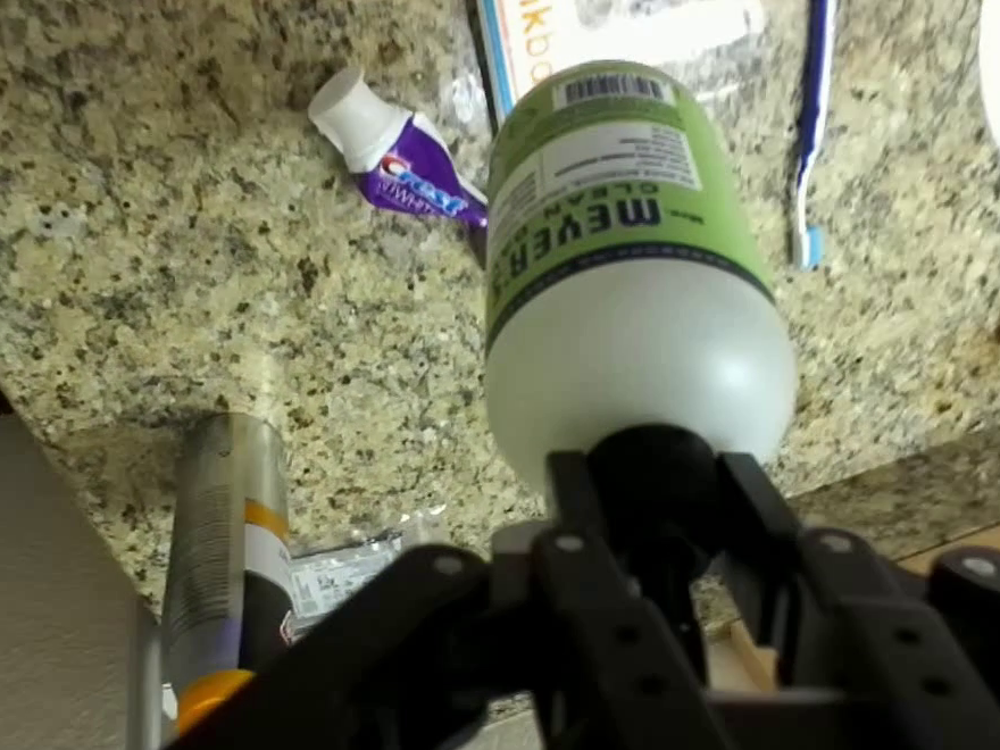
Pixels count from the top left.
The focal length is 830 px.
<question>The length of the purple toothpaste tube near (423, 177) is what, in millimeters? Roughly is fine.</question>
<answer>73</answer>
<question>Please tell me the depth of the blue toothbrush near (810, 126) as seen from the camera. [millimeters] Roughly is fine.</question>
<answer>424</answer>
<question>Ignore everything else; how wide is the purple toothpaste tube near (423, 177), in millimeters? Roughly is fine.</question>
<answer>43</answer>
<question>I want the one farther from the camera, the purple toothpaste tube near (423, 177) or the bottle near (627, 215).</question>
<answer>purple toothpaste tube</answer>
